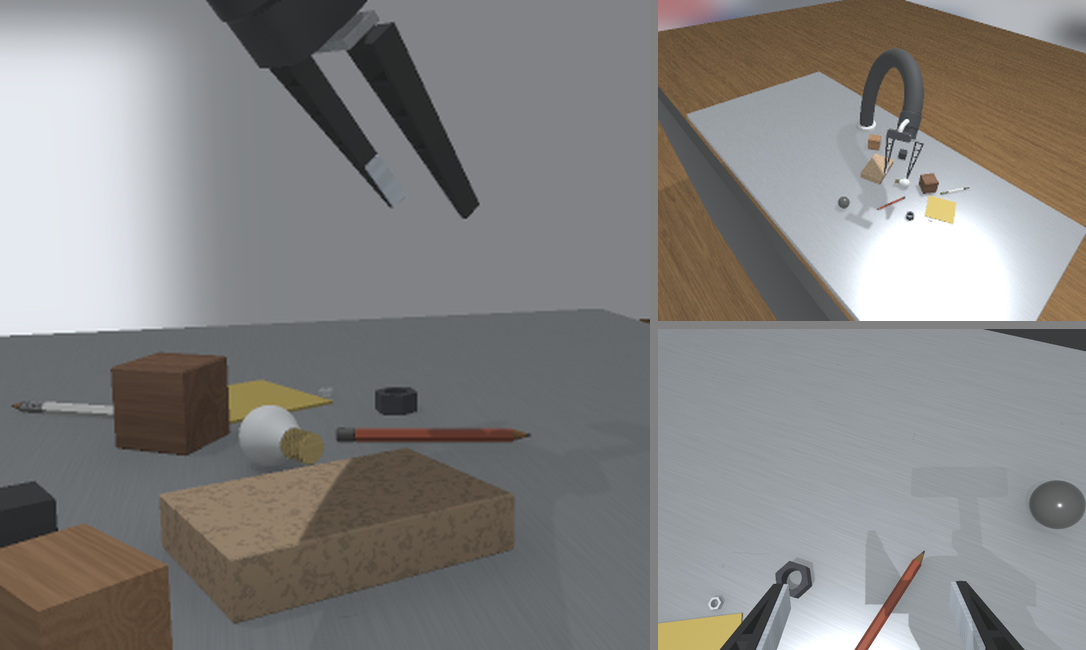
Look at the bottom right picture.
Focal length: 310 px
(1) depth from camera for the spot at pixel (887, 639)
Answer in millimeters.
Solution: It's about 242 mm away.
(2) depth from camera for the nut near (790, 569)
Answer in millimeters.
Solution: It's about 258 mm away.
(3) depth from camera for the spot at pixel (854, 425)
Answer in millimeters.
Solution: It's about 322 mm away.
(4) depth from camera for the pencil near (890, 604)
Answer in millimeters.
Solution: It's about 245 mm away.
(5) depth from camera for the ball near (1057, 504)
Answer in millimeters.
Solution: It's about 236 mm away.
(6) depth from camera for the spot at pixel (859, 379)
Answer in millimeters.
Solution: It's about 345 mm away.
